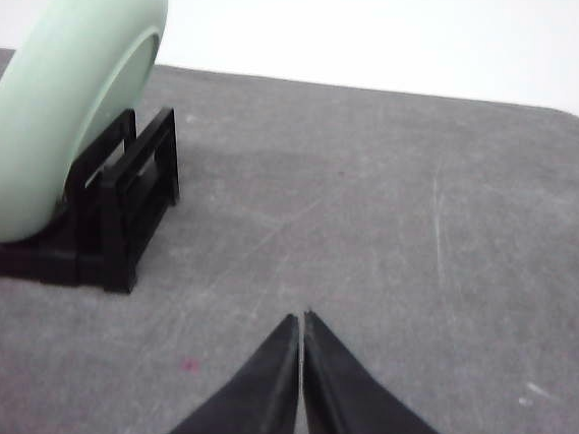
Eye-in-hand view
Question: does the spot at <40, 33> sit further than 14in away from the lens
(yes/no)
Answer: no

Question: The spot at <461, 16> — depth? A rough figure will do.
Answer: The estimated depth of the spot at <461, 16> from the camera is 0.64m.

